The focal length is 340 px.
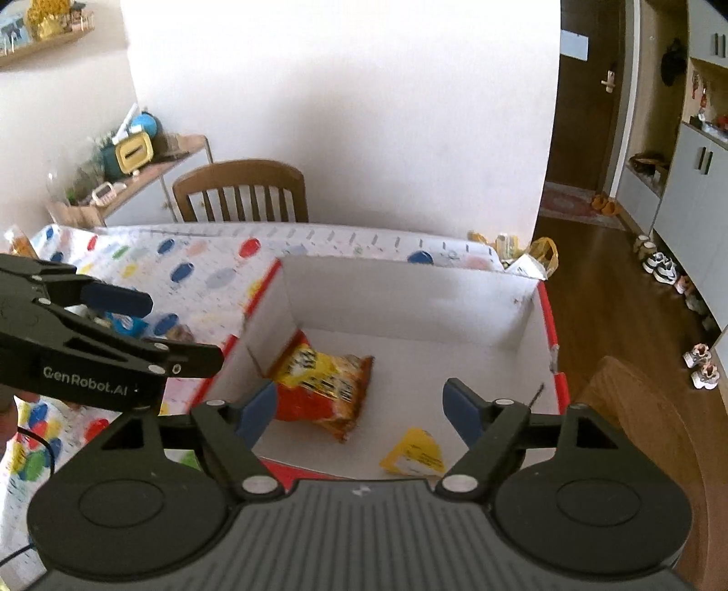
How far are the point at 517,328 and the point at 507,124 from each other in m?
0.892

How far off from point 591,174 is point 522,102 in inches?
78.75

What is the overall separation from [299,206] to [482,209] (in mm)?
679

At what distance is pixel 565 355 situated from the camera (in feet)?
4.033

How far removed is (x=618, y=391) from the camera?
0.311m

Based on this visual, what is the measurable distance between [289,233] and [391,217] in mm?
742

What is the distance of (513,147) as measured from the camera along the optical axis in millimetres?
967

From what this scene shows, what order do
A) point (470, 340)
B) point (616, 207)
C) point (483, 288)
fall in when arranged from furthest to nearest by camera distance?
point (616, 207), point (470, 340), point (483, 288)

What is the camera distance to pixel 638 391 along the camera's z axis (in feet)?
0.933

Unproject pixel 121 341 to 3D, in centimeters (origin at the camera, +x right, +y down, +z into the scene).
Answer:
(-9.5, 1.5, 11.1)

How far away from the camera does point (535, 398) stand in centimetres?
26.3

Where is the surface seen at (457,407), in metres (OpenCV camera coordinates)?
(0.033, 0.035, 0.110)

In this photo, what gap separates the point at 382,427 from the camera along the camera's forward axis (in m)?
0.315

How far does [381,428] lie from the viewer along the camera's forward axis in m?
0.316

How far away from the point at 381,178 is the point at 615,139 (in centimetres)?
223.7

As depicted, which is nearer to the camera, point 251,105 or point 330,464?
point 330,464

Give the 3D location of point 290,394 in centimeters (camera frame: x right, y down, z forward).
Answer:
(-6.1, 7.9, 28.6)

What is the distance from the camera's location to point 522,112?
0.879 m

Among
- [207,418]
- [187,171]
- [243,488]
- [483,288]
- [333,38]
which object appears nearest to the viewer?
[243,488]

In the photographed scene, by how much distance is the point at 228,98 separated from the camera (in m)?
1.027

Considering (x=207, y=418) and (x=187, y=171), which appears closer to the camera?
(x=207, y=418)

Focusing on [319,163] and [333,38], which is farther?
[319,163]

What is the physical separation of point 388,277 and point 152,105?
1412 mm
